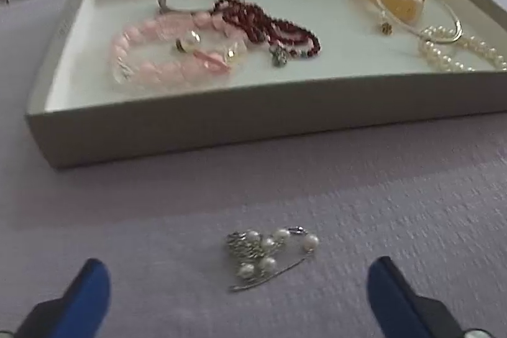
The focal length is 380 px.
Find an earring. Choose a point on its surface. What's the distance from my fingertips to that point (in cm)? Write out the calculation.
Where the fingertips would meet: at (239, 265), depth ≈ 13.1 cm
Earring: at (253, 249), depth ≈ 13.9 cm
Ahead = object depth − fingertip depth = 13.9 − 13.1 = 0.8 cm
Right of the fingertips ≈ 0.5 cm
Down from the fingertips ≈ -0.4 cm
Distance = √(ahead² + right² + down²) = √(0.8² + 0.5² + (-0.4)²) = 1.0 cm
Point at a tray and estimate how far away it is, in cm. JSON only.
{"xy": [367, 78], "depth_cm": 15.9}
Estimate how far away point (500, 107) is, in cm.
19.3
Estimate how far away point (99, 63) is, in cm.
22.4
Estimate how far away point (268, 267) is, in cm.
13.5
